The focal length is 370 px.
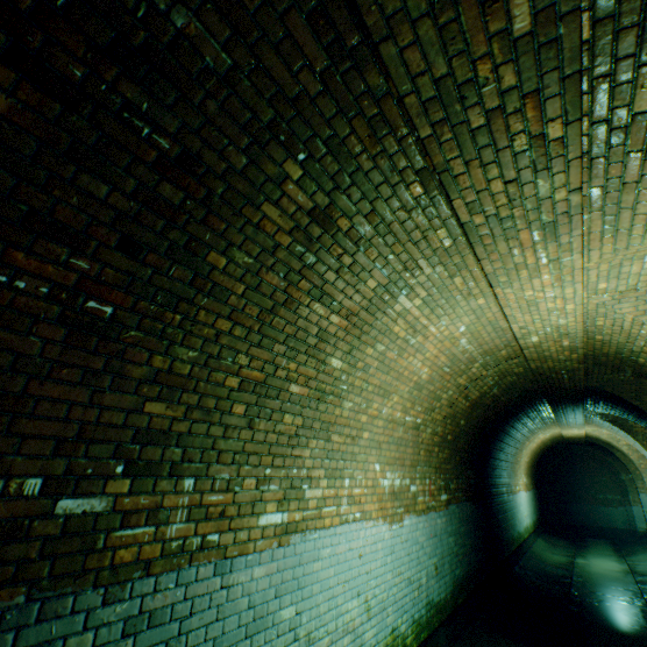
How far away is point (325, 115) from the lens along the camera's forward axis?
6.83ft

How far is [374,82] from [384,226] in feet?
3.63

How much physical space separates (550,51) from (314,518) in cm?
393

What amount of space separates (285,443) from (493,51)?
3.13m

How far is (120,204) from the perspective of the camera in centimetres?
191

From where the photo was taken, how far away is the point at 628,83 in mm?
1906

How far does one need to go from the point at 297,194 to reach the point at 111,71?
113 cm

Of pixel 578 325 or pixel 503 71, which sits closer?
pixel 503 71

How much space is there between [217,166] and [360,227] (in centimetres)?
118

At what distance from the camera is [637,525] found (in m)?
18.8

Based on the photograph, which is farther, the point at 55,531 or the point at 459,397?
the point at 459,397

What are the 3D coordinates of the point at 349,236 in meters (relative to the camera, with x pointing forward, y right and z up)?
(2.88, 0.20, 0.67)

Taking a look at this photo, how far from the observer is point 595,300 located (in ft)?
14.2

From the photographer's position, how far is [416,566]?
555 cm

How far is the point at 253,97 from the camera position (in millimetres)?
1892

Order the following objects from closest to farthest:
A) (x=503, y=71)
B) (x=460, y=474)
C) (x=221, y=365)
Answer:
(x=503, y=71) → (x=221, y=365) → (x=460, y=474)

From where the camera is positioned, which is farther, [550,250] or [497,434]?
[497,434]

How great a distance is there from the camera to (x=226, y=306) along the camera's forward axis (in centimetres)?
260

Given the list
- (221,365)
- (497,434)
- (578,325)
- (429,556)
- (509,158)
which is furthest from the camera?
(497,434)

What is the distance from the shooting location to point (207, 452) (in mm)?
2713

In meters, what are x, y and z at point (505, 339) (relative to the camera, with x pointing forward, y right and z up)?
(5.59, 2.75, -0.24)

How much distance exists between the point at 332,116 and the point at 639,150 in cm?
191

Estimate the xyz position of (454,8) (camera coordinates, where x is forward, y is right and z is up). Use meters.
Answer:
(1.57, 0.56, 1.35)
